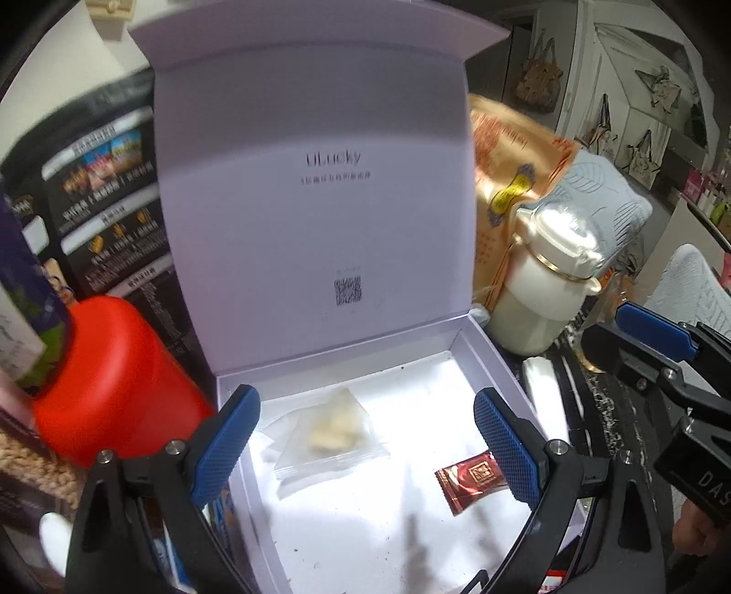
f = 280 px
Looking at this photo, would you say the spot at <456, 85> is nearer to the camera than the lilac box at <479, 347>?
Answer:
Yes.
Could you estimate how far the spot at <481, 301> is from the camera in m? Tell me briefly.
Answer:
Close to 0.266 m.
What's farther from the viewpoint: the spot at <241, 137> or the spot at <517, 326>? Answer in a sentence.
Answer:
I'd go with the spot at <517, 326>.
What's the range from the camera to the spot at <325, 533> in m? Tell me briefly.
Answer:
Roughly 0.160 m.
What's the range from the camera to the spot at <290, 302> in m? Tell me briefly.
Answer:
0.183 m or so.
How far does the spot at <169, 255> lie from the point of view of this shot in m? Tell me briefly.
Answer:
Estimated at 0.153 m.
